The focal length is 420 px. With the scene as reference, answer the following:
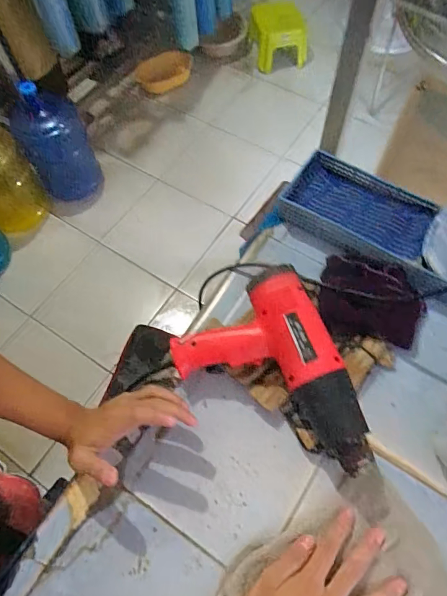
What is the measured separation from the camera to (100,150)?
1.994m

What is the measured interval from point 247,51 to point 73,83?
831 millimetres

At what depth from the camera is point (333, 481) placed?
19.35 inches

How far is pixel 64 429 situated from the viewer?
1.599ft

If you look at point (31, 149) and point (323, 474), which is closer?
point (323, 474)

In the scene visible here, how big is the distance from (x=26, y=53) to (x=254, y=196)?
1139 mm

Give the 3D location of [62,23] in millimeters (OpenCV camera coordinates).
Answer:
(-617, -1057, 1597)

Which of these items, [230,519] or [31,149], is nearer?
[230,519]

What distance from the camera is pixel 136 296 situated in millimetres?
1662

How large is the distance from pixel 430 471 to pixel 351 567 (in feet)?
0.455

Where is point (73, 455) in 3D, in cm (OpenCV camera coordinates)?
(-16.8, 17.6, 46.9)

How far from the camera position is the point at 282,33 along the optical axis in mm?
1918

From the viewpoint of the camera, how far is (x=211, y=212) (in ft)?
5.836

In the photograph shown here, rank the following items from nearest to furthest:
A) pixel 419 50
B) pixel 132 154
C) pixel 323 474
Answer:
pixel 323 474 → pixel 419 50 → pixel 132 154

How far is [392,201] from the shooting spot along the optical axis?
0.638 metres

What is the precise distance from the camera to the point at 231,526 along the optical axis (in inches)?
18.89

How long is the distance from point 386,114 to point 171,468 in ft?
5.823

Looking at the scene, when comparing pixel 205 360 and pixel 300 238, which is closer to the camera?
pixel 205 360

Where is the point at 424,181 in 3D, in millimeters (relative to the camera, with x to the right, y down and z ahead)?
(433, -250, 895)

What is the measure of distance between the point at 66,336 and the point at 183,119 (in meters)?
1.141

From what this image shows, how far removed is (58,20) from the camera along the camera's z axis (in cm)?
158.5

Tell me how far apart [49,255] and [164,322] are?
0.587 meters

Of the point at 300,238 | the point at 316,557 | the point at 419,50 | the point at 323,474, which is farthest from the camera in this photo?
the point at 419,50
